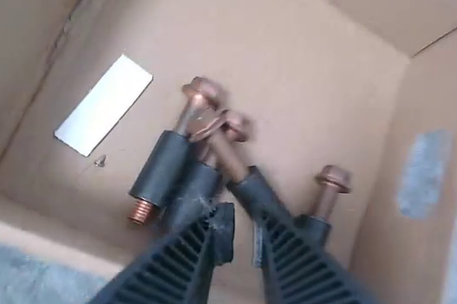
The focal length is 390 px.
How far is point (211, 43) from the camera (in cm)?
21.3
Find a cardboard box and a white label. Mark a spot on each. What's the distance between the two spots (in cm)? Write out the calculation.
Cardboard box: at (431, 61), depth ~ 24.0 cm
White label: at (104, 105), depth ~ 18.6 cm
Gap across the image ~ 18.1 cm
Depth gap = 24.0 - 18.6 = 5.4 cm
Total distance = sqrt(gap across the image**2 + depth gap**2) = sqrt(18.1**2 + 5.4**2) = 18.9 cm
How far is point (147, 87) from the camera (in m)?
0.196
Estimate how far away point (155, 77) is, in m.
0.198
